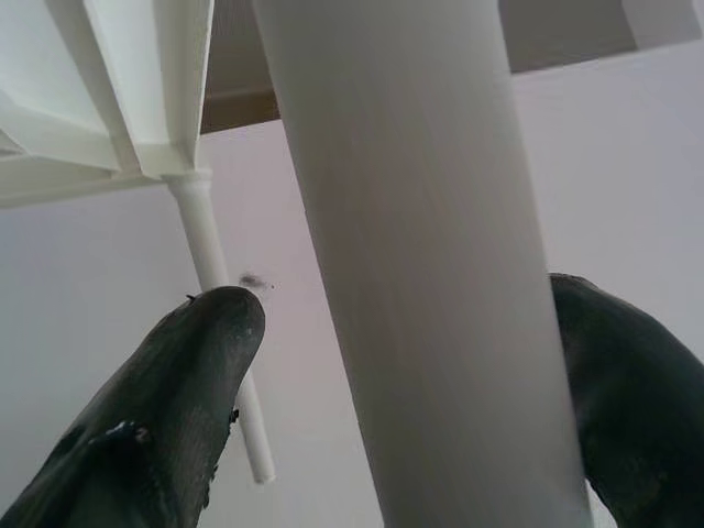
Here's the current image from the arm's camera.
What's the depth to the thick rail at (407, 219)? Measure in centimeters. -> 6.1
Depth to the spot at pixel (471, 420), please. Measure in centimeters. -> 6.2
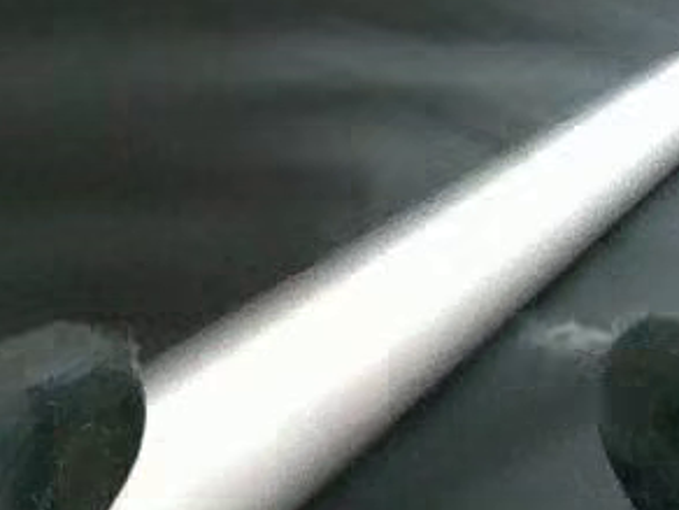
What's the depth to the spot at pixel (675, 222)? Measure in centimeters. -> 34.7
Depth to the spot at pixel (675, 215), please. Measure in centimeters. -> 35.0
